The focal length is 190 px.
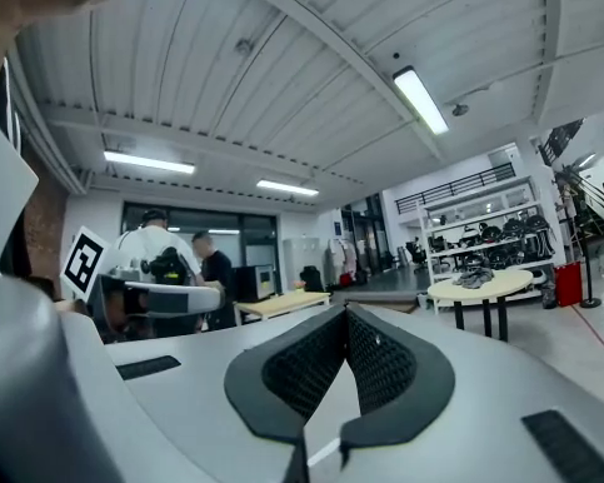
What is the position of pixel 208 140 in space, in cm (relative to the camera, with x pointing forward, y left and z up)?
(221.0, 128.5, 126.0)

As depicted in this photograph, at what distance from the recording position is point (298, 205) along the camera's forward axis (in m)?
5.29

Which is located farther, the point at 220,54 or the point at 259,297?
the point at 259,297

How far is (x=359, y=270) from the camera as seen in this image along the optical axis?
19.872 feet

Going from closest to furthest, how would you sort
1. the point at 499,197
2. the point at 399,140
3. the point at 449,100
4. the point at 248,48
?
the point at 248,48 → the point at 449,100 → the point at 399,140 → the point at 499,197

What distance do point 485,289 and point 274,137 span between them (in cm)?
286.4

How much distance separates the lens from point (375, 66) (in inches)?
47.41

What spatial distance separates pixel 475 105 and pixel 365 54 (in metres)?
1.79

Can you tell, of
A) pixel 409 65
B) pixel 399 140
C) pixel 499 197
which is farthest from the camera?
pixel 499 197

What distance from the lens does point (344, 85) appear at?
147.6cm

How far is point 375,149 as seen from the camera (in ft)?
8.73

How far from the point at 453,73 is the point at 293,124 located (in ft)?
6.49

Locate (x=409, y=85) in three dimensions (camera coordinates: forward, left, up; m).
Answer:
(1.061, -0.842, 1.290)

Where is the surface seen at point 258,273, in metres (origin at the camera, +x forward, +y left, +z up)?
(2.518, 0.576, -0.420)

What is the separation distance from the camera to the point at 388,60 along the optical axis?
1.12 metres

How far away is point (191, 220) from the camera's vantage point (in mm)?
4207

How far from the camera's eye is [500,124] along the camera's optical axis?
1591 millimetres

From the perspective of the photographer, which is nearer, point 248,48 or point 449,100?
point 248,48

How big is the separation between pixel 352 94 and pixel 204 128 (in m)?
1.83

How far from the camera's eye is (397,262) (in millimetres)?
7837

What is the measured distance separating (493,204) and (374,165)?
6.60 meters

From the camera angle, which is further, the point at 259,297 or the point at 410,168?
the point at 410,168

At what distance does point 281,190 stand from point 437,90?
3.60 m
